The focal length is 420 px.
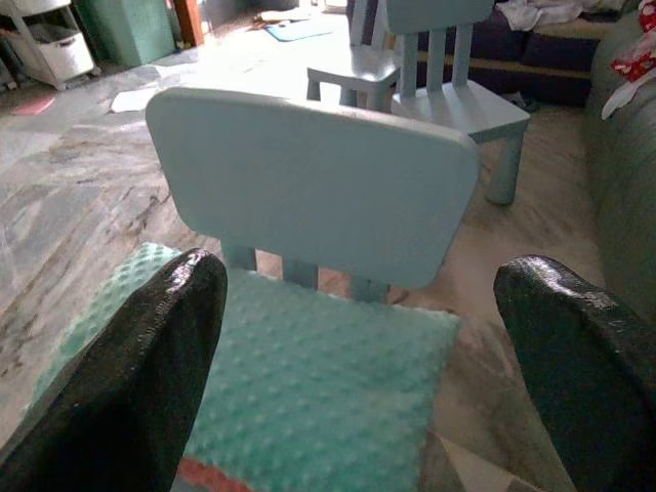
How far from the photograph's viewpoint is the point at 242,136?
1.481ft

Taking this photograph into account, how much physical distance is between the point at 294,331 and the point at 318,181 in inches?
6.28

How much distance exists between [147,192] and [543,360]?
1.529 m

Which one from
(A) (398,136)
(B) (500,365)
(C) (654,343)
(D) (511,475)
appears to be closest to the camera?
(C) (654,343)

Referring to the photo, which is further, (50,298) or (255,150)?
(50,298)

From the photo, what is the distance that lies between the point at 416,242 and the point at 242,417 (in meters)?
0.243

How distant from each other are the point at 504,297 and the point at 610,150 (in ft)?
3.907

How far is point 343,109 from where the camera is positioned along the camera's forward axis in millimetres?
416

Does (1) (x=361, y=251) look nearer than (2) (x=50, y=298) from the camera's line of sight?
Yes

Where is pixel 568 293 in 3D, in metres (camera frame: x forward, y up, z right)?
(0.078, -0.010, 0.046)

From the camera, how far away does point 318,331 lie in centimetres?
44.0

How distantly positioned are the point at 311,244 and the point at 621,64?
1028 millimetres

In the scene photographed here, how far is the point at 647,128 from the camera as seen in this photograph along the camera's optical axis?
89.3 cm

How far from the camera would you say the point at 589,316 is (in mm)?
72

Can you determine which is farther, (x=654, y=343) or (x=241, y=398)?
(x=241, y=398)

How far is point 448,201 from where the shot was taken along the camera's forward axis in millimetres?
404

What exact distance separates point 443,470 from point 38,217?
139.3 centimetres

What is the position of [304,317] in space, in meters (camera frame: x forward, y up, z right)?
(0.456, -0.081, -0.021)

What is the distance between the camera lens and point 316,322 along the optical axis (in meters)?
0.452

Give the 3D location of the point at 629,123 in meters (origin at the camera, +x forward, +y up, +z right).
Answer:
(0.972, 0.276, 0.712)

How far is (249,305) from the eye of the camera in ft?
1.540

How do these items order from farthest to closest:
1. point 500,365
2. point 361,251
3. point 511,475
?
point 500,365 > point 511,475 > point 361,251

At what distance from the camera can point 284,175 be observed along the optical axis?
0.460 metres
